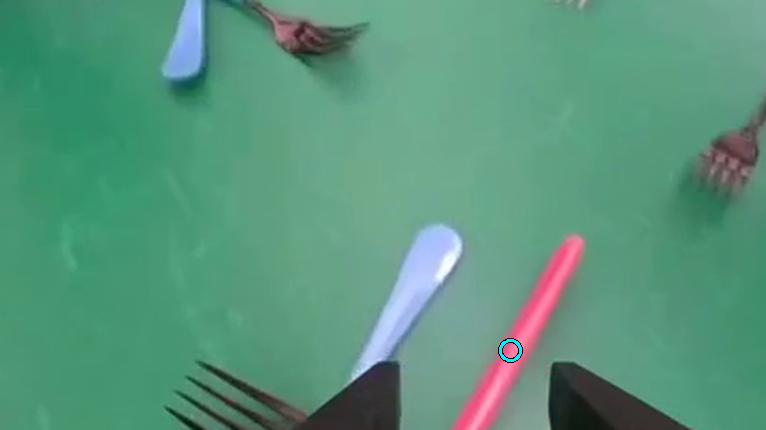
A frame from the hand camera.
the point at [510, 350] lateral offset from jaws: Right 23 mm.
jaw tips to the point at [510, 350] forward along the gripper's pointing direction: 106 mm.
